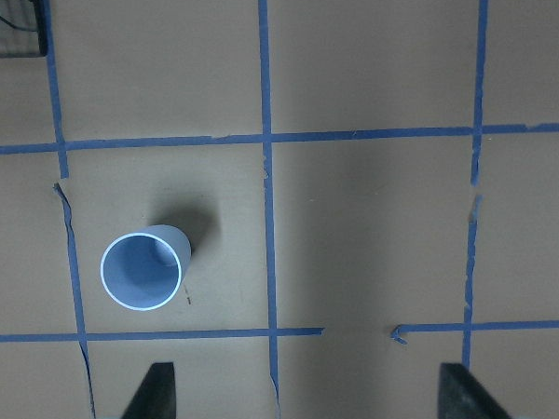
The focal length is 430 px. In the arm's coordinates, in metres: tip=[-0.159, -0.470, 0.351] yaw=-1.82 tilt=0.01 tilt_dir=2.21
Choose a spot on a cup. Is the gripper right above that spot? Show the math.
Cup: at (143, 265)
Where the gripper would land: (285, 228)
Error right in the image ≈ -0.167 m
Error up in the image ≈ -0.036 m
Image right, in the arm's axes = (cos(yaw), sin(yaw)) = (cos(-1.82), sin(-1.82)) = (-0.247, -0.969)
Image up, in the arm's axes = (-sin(yaw), cos(yaw)) = (0.969, -0.247)
Move = error right × image right + error up × image up = -0.167 × (-0.247, -0.969) + (-0.036) × (0.969, -0.247) = (0.006, 0.171) m
Target = tip + move = (-0.159, -0.470) + (0.006, 0.171) = (-0.153, -0.299) m
Length of the move = √(0.006² + 0.171²) = 0.171 m
Lined up (within 0.02 m)? 0.171 ≥ 0.02, so no
